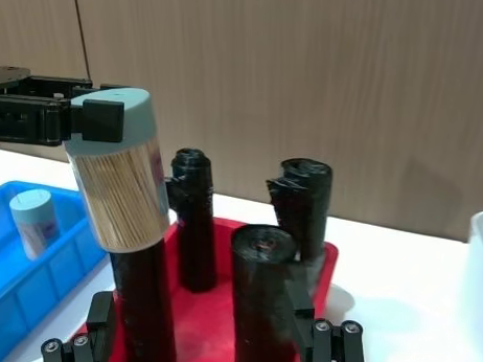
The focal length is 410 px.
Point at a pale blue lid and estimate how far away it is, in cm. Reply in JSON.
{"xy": [31, 206], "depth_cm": 49.1}
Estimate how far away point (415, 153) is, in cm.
49.5
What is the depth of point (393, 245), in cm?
51.9
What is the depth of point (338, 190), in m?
0.565
